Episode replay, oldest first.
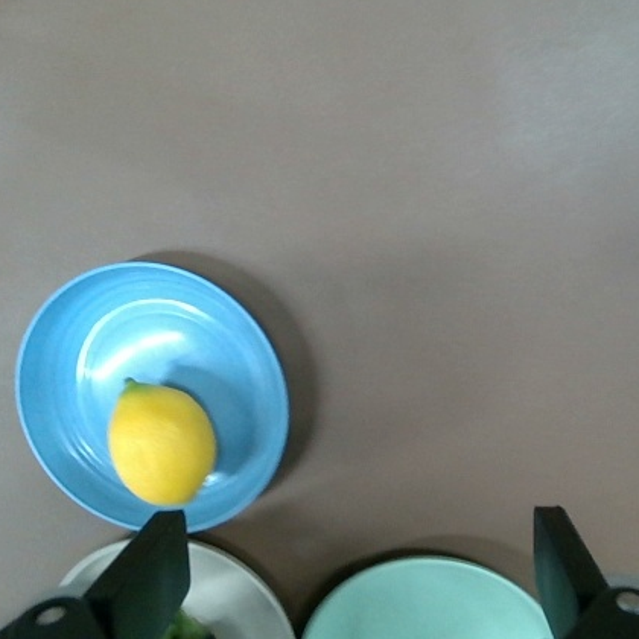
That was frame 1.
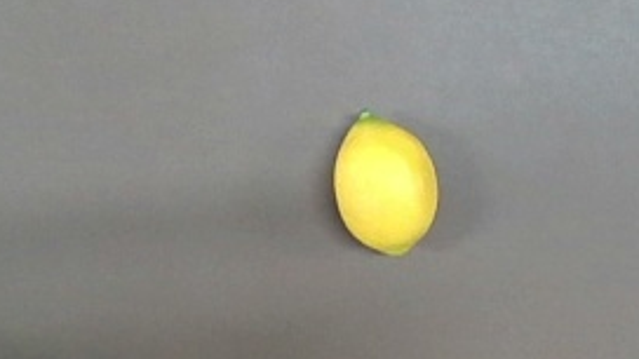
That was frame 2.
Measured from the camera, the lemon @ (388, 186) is 55.5 cm away.
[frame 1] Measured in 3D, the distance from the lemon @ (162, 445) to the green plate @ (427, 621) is 23.8 cm.
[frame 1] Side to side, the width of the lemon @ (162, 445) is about 7.0 cm.
